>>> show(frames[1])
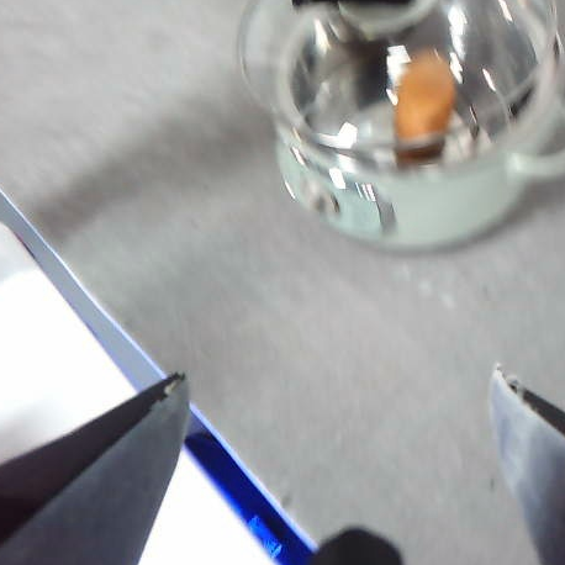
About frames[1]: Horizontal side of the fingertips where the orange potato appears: right
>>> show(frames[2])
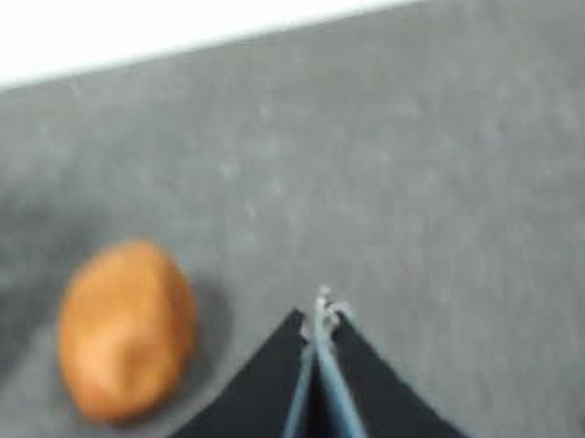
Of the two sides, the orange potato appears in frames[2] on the left.
